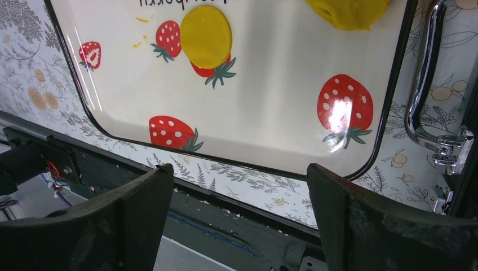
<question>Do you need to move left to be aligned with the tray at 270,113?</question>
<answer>No.</answer>
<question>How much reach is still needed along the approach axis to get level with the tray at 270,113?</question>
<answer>8.7 centimeters.</answer>
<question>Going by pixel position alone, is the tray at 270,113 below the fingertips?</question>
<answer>No.</answer>
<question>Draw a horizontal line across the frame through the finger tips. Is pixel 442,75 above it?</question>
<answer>Yes.</answer>
